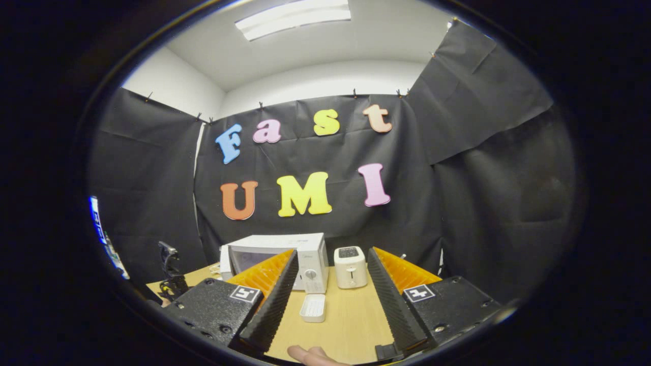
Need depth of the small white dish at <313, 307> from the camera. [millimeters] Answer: 399 mm.
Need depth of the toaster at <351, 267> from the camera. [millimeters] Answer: 552 mm.
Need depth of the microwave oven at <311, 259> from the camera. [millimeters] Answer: 521 mm.
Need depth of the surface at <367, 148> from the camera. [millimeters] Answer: 1069 mm.
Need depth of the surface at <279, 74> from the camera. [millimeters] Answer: 1519 mm.
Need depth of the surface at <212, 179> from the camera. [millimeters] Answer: 1020 mm.
